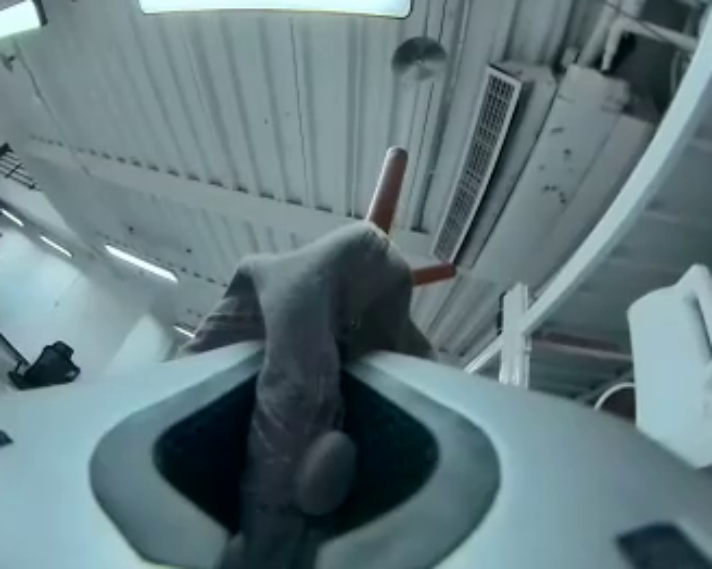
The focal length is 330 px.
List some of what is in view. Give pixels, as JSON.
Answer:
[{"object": "grey cloth", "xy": [311, 333]}]

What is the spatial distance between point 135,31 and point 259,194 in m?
1.500

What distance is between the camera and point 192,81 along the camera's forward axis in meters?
1.637

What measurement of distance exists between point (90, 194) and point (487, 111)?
4.587m

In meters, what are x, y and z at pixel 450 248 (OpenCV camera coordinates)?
(0.556, -0.195, 1.938)

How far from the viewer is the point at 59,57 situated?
1.603 m

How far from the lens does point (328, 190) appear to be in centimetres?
218.2

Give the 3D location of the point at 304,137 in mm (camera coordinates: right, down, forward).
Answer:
(-299, -880, 1832)

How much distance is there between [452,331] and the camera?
11.290 ft

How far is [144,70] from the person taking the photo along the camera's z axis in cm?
162.1

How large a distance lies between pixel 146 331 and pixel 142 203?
2773mm

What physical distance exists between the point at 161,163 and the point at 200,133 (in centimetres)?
74.2

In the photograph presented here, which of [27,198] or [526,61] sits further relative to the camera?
[27,198]

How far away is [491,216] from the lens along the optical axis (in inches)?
66.13

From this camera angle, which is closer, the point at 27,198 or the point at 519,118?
the point at 519,118

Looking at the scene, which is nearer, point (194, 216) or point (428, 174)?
point (428, 174)

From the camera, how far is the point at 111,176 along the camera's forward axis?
2.573 m

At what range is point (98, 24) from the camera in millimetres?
1322
